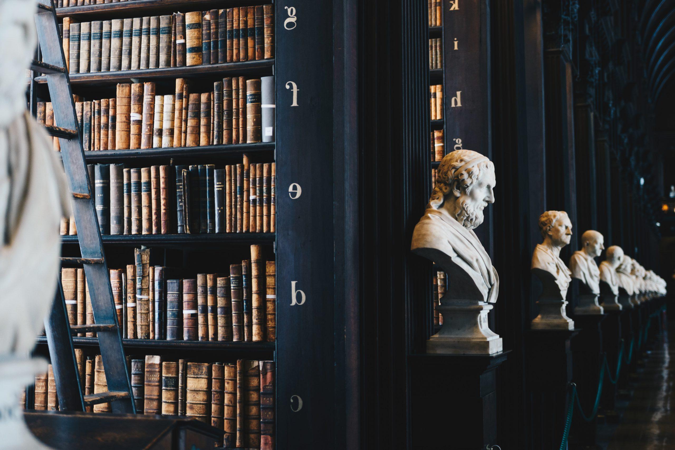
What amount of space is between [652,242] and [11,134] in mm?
28592

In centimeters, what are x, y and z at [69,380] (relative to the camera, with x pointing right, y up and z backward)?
(-73, -42, -203)

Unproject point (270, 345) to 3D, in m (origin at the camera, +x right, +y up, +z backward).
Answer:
(-0.25, -0.46, -2.82)

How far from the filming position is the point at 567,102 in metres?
7.23

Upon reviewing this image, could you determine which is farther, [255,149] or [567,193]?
[567,193]

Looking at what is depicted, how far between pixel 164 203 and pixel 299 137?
96 centimetres

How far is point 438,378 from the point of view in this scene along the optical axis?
2.68m

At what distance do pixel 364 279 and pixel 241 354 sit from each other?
3.06ft

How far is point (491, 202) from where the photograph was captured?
280 centimetres

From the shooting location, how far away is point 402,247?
2.60m

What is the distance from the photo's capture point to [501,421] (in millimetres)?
4039

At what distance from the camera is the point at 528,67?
18.7 ft

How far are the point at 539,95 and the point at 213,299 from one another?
3.54 metres

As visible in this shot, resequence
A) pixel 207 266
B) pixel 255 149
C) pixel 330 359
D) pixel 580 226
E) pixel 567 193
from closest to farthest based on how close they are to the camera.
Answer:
1. pixel 330 359
2. pixel 255 149
3. pixel 207 266
4. pixel 567 193
5. pixel 580 226

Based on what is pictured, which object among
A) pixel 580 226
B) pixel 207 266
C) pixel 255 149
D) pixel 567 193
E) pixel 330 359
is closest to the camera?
pixel 330 359

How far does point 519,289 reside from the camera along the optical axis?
4379 mm

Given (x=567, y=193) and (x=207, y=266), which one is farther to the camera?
(x=567, y=193)

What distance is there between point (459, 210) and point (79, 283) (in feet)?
5.38

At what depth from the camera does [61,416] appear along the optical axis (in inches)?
48.8

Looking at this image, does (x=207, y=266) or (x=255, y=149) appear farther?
(x=207, y=266)

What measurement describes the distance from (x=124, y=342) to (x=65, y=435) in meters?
2.03

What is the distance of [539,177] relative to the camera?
541 centimetres

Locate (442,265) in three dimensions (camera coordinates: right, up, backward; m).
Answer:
(0.37, -0.14, -2.65)
